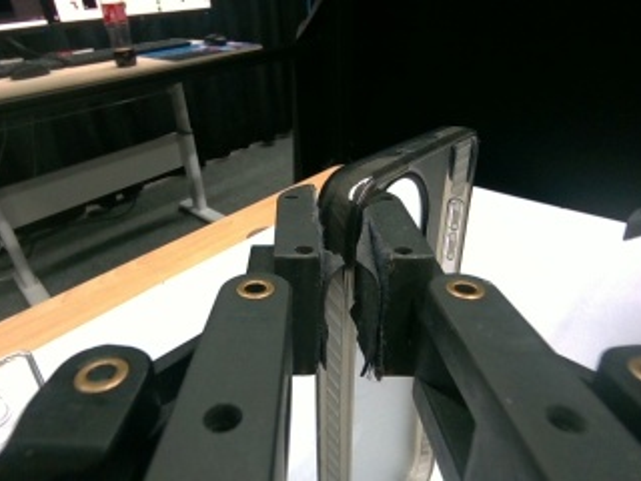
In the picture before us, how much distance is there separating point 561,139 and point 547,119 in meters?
0.06

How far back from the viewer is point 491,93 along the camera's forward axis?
1.20 m

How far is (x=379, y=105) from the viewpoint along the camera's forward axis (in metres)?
1.52

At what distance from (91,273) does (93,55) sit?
0.78 metres

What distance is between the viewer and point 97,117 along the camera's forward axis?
1.80 m

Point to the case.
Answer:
(421, 189)

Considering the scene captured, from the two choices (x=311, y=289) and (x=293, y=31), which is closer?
(x=311, y=289)

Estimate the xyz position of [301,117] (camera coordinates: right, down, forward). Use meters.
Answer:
(-0.068, -0.435, 1.535)

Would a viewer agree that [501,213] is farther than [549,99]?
No

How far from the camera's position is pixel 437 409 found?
2.94 inches

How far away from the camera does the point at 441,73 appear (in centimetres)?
129.3

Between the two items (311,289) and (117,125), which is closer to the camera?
(311,289)

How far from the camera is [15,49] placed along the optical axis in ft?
4.34

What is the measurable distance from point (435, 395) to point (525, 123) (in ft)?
4.08

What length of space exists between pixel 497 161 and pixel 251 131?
1.65m

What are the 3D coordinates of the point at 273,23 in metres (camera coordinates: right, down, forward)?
(-0.256, -1.179, 2.343)

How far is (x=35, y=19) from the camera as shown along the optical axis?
1.32 metres

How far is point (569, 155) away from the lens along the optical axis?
3.594 feet
